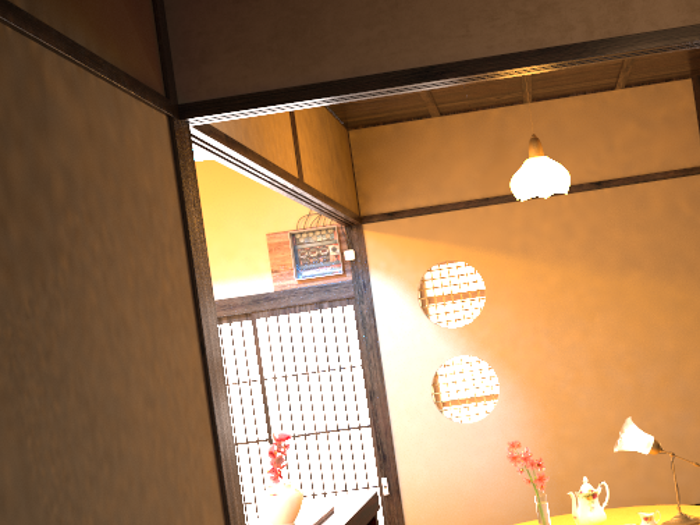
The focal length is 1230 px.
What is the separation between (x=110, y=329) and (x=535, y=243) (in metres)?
4.86

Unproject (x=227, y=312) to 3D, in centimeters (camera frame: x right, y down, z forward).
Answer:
(-76, 32, 784)

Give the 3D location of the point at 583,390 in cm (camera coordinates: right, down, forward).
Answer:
(144, 79, 748)

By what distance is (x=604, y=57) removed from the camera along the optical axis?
12.3 ft

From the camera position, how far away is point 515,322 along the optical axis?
757cm

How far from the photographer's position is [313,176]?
247 inches

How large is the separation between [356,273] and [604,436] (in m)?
1.84

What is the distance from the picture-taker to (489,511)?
7530 millimetres

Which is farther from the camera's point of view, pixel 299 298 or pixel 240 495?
pixel 299 298

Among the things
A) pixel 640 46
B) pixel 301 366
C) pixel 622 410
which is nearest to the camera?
pixel 640 46

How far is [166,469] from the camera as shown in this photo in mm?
3275

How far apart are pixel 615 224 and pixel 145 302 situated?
472 centimetres

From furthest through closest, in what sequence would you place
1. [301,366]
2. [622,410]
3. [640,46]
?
[301,366], [622,410], [640,46]

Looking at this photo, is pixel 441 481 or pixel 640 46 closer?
pixel 640 46

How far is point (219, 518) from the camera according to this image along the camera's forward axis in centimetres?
368

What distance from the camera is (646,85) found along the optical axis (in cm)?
752

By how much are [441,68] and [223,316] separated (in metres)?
4.35

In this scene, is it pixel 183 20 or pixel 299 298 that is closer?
pixel 183 20

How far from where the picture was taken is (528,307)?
7560mm

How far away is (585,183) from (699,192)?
702mm

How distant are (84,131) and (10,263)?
63 cm

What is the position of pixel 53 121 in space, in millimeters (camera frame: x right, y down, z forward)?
(-663, -314, 2890)

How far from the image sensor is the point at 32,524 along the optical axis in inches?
95.6
